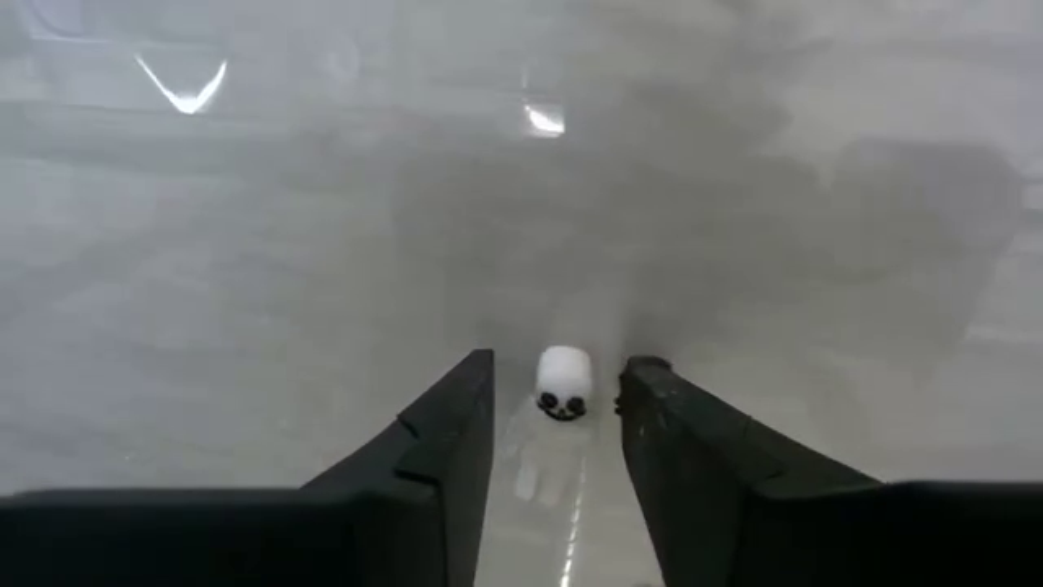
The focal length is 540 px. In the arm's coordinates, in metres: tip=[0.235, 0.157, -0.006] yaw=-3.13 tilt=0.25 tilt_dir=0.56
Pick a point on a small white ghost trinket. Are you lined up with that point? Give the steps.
Small white ghost trinket: pixel (561, 383)
Going straight down, the gripper lands at: (571, 383)
Gap right in the picture ~ -0.002 m
Gap up in the picture ~ 0.004 m
Picture right, in the arm's axes = (cos(yaw), sin(yaw)) = (cos(-3.13), sin(-3.13)) = (-1.000, -0.012)
Picture up, in the arm's axes = (-sin(yaw), cos(yaw)) = (0.012, -1.000)
Move = gap right * picture right + gap up * picture up = -0.002 * (-1.000, -0.012) + 0.004 * (0.012, -1.000) = (0.002, -0.004) m
Goal = tip + move = (0.235, 0.157) + (0.002, -0.004) = (0.237, 0.153) m
Length of the move = sqrt(0.002**2 + (-0.004)**2) = 0.004 m
Lined up (within 0.02 m)? 0.004 < 0.02, so yes
